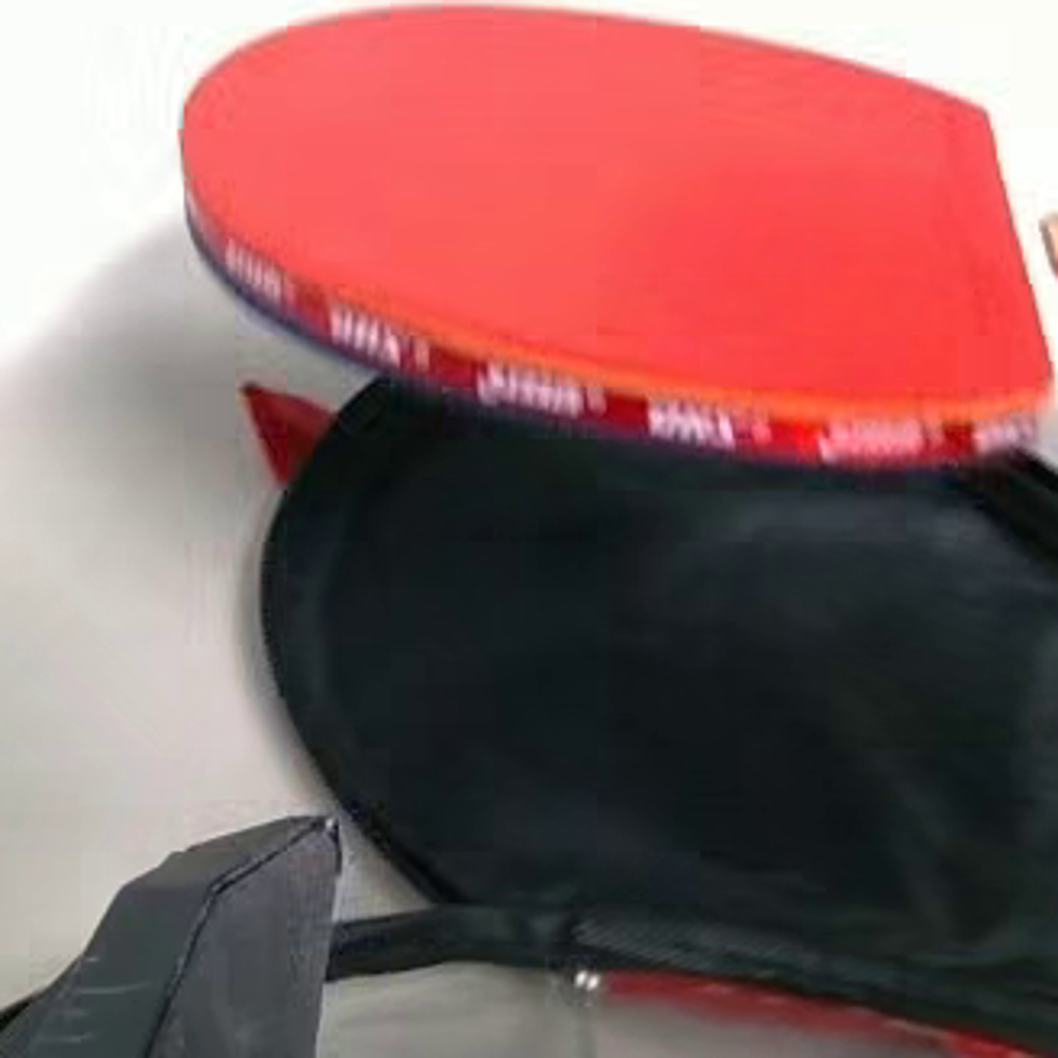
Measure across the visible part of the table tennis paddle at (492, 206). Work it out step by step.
Actual size ≈ 13.3 cm
Opposite edges: (184, 160), (1029, 287)
Size in pixels = √((1029 − 184)² + (287 − 160)²) = 854 px
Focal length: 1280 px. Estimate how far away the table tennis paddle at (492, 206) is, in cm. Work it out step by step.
Distance from the camera = focal length × actual size / size in pixels = 1280 × 13.3 / 854 = 19.9 cm
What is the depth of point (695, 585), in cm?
26.8
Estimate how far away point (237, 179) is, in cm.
19.0
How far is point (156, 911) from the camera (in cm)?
7.8
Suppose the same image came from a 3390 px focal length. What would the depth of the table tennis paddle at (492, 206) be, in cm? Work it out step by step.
Distance from the camera = focal length × actual size / size in pixels = 3390 × 13.3 / 854 = 52.8 cm
